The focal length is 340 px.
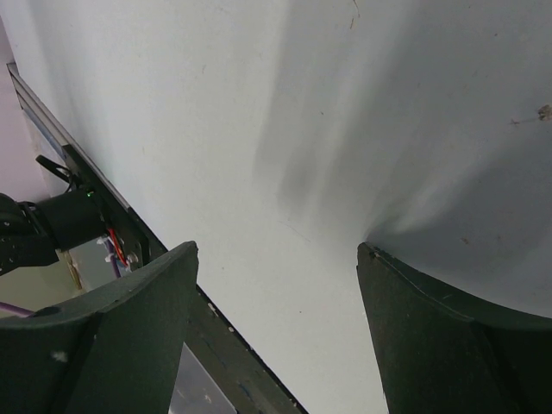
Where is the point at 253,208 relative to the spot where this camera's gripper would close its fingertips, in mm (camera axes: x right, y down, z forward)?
(-15, -17, 51)

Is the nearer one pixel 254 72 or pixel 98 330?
pixel 98 330

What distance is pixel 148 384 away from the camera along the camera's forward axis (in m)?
0.09

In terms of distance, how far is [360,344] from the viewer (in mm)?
178

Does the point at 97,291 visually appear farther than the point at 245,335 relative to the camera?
No

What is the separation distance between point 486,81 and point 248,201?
0.13 m

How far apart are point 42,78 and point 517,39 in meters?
0.50

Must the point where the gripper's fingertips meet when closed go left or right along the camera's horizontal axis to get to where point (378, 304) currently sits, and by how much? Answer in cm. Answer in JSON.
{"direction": "right", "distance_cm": 3.6}

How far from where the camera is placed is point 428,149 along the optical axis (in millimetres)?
114

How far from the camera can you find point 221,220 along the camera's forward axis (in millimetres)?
231

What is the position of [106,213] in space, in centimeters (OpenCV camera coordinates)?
(-20.1, 0.5, 38.9)

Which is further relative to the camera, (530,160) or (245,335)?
(245,335)

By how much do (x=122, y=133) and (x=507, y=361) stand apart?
1.041 feet

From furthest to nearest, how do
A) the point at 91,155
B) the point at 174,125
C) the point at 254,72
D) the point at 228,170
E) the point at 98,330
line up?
the point at 91,155, the point at 174,125, the point at 228,170, the point at 254,72, the point at 98,330

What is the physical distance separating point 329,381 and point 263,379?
88 mm

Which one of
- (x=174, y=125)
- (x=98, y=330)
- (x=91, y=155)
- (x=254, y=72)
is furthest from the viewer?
(x=91, y=155)

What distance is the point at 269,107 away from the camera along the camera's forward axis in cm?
15.9

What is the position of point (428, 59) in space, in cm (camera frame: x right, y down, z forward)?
(4.6, -4.6, 10.4)

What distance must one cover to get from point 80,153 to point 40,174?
32.7 cm

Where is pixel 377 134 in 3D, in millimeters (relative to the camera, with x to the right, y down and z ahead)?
(36, -28, 126)

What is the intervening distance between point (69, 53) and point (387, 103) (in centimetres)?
32.8

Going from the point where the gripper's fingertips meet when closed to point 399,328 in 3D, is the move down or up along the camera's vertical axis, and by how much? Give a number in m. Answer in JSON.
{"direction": "down", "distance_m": 0.018}

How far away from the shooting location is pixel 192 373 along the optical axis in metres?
0.42

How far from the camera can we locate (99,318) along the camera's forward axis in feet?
0.23

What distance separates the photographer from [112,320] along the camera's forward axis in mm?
74

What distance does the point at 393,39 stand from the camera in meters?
0.11

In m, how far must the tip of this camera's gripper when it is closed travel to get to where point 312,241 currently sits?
0.03
